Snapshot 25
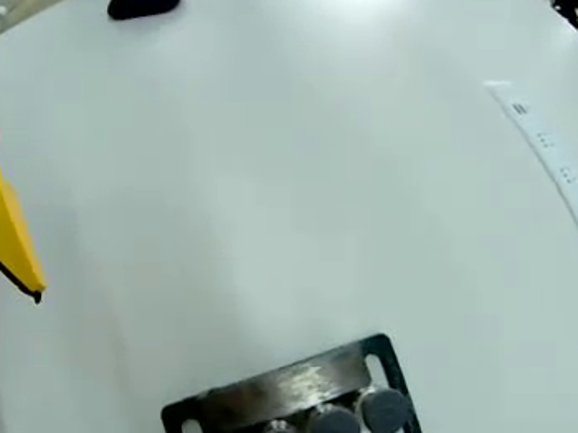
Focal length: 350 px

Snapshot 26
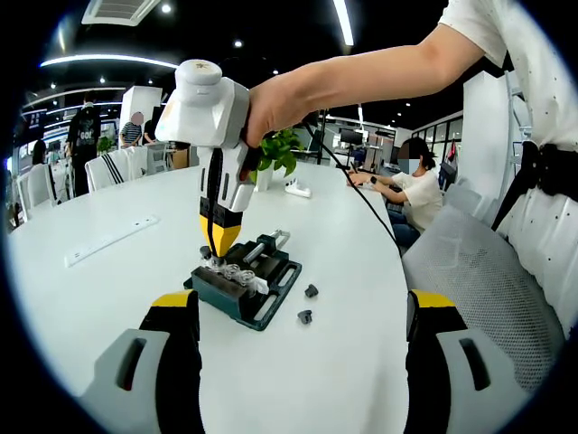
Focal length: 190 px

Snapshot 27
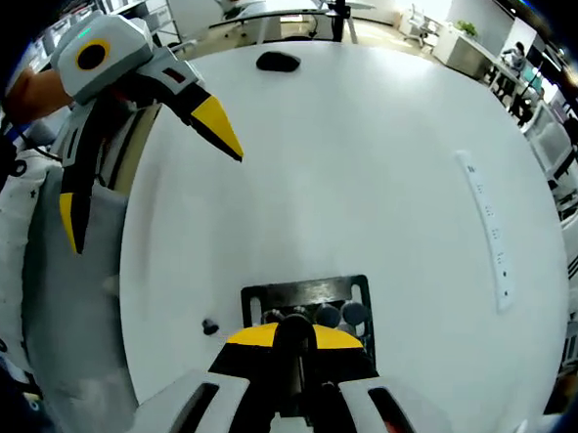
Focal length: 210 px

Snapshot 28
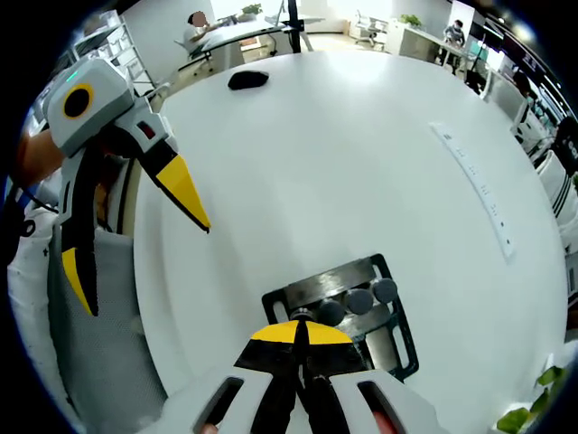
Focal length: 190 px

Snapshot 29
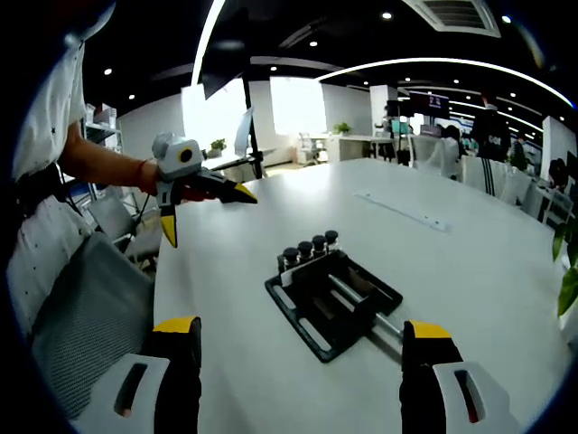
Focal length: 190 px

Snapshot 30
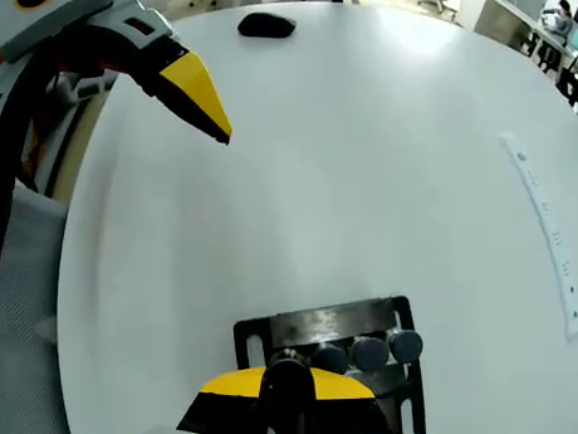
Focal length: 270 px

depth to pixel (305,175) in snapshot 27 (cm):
26
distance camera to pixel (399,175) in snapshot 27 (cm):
26
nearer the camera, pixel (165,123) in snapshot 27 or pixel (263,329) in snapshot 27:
pixel (263,329) in snapshot 27
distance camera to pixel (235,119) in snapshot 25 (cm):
27
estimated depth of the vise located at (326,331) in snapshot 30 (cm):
14
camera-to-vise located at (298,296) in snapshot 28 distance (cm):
15
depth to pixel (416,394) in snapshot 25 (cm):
18
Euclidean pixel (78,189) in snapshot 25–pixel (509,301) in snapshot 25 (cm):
33
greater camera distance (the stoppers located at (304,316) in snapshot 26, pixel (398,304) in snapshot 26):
pixel (398,304) in snapshot 26
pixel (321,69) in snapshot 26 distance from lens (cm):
14
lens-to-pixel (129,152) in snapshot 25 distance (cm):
25
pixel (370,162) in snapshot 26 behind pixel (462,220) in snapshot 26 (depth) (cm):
394
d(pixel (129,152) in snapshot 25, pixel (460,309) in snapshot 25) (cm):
26
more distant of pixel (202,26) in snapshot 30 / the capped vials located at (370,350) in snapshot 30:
pixel (202,26) in snapshot 30
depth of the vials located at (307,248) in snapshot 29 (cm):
24
